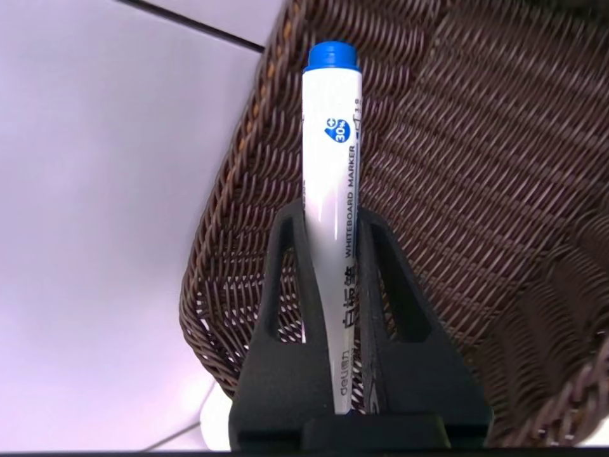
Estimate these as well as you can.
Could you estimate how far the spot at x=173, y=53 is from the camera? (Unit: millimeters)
182 mm.

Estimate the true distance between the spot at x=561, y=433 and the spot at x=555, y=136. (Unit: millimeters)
144 mm.

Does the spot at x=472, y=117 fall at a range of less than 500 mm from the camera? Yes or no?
Yes.

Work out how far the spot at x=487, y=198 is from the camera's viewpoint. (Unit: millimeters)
235 mm.

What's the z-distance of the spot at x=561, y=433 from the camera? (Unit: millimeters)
142 mm.

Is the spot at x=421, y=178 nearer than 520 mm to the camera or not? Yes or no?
Yes.

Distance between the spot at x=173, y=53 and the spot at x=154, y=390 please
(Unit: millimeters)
258 mm.

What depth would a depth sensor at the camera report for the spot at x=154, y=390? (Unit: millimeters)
323 mm.

